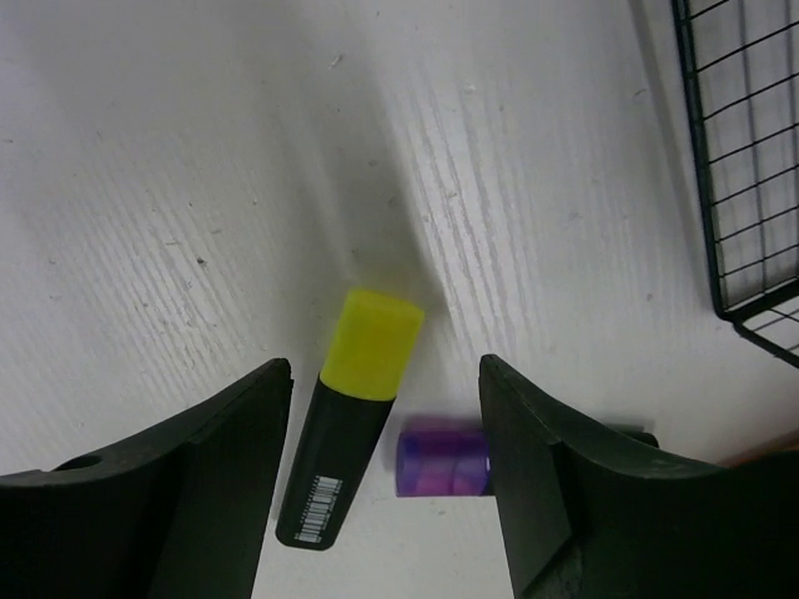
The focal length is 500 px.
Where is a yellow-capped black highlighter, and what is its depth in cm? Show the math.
Position in the image: (378, 327)
Endpoints: (308, 409), (380, 435)
Size in the image = √((380 − 308)² + (435 − 409)²) = 77 px
Real size ≈ 2.6 cm
Distance = focal length × real size ÷ size in the image = 500 × 2.6 ÷ 77 = 16.9 cm
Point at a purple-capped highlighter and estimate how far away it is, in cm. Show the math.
Position in the image: (440, 462)
Endpoints: (444, 431), (444, 496)
Size in the image = 496 − 431 = 65 px
Real size ≈ 2.3 cm
Distance = focal length × real size ÷ size in the image = 500 × 2.3 ÷ 65 = 17.7 cm
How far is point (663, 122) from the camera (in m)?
0.157
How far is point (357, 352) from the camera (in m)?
0.155
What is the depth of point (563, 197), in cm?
16.2
